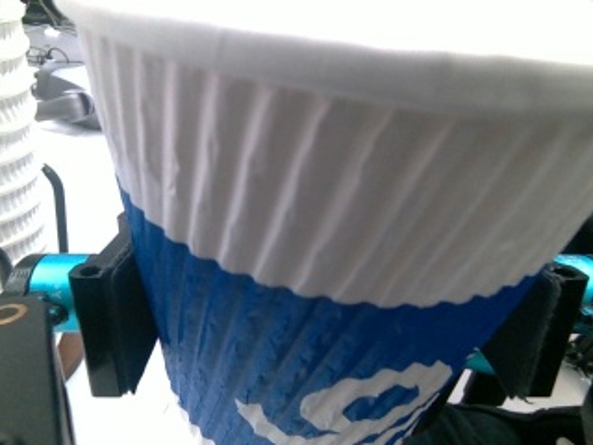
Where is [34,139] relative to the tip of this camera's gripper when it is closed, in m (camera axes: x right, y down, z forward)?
(-0.131, -0.048, 0.074)

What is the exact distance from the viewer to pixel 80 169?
1.557ft

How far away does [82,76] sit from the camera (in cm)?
176.8

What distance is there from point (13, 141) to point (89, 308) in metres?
0.148

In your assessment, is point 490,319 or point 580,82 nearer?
point 580,82

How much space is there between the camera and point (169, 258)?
0.062 meters

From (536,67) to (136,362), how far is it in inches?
3.25

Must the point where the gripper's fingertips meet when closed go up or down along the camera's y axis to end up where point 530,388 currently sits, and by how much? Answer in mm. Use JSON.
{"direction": "down", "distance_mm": 26}

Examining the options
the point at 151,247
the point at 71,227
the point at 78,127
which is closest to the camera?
the point at 151,247

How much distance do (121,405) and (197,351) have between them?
8.91 inches

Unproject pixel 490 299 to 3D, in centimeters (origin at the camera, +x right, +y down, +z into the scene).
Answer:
(3.0, 1.2, 6.4)

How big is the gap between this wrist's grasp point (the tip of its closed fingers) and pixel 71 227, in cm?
35.2

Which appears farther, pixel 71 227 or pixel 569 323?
pixel 71 227

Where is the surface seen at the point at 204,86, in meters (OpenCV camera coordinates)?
(-0.010, -0.014, 0.042)

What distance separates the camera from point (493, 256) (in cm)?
5.6

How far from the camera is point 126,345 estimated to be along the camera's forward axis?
0.254 feet

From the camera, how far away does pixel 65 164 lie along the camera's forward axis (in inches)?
18.76

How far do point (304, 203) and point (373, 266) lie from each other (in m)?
0.013

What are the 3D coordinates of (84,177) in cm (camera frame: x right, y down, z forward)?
(-25.4, -5.4, 46.4)

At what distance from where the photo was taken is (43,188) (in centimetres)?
20.6

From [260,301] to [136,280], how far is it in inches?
1.31

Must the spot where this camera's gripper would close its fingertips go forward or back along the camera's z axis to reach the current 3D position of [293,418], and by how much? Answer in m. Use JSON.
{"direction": "back", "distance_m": 0.039}

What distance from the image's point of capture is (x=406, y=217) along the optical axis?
4.8cm

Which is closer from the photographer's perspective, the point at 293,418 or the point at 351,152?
the point at 351,152

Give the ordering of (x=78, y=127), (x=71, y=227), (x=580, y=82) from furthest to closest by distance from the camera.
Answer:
1. (x=78, y=127)
2. (x=71, y=227)
3. (x=580, y=82)

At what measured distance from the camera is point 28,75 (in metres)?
0.175

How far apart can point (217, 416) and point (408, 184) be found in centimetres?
6.5
